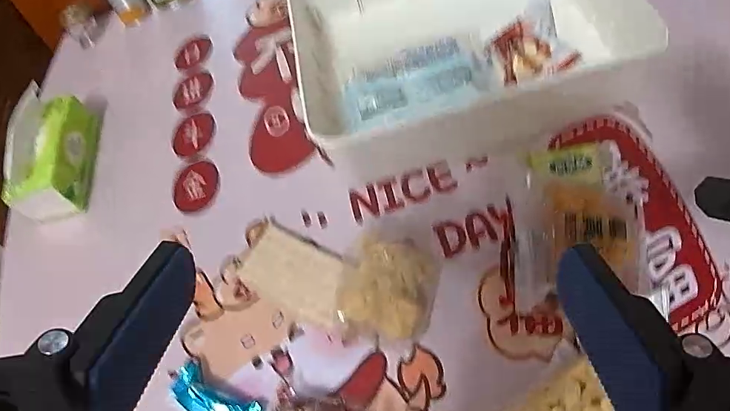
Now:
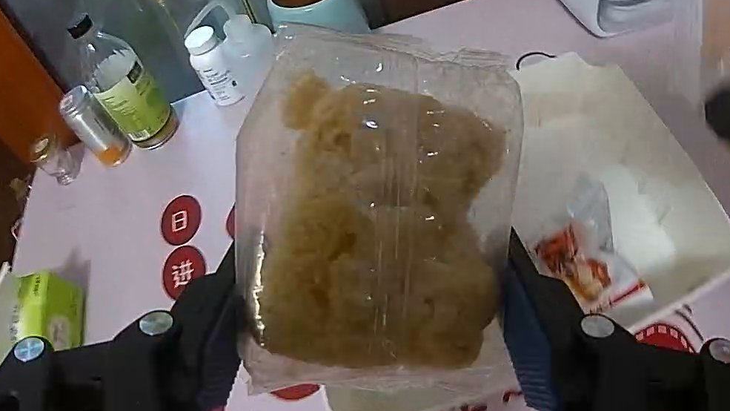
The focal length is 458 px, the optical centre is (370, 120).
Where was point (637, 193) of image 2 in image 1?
[585, 21]
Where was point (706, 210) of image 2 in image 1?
[636, 10]
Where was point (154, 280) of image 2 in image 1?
[165, 101]
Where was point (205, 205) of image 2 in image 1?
[215, 40]
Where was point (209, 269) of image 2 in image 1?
[216, 84]
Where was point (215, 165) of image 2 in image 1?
[226, 14]
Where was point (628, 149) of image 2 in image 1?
out of view
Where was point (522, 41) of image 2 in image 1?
out of view
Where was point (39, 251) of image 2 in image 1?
hidden
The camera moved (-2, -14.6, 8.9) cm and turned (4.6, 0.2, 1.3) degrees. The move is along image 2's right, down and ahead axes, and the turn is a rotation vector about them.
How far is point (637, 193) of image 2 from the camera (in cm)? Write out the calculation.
Same point in image 1: (585, 21)
Lens distortion: too large to triangulate
Estimated depth ≈ 37.6 cm
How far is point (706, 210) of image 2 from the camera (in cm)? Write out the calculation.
Same point in image 1: (636, 10)
Lens distortion: too large to triangulate
Estimated depth ≈ 27.8 cm
